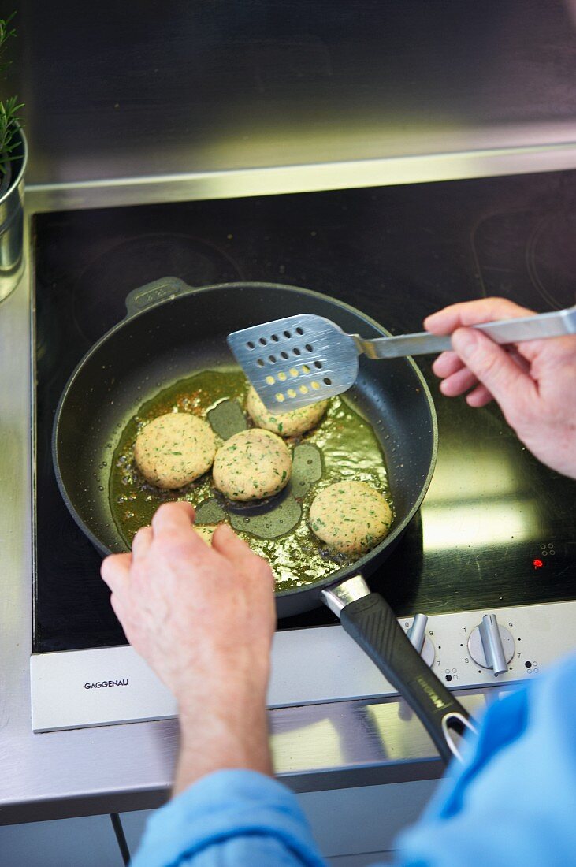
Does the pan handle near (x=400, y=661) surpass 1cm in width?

yes

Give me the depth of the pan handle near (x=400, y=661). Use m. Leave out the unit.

0.782

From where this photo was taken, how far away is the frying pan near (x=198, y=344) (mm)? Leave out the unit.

1044

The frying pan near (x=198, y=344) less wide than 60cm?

yes

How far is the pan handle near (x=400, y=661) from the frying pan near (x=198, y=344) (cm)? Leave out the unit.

38.0

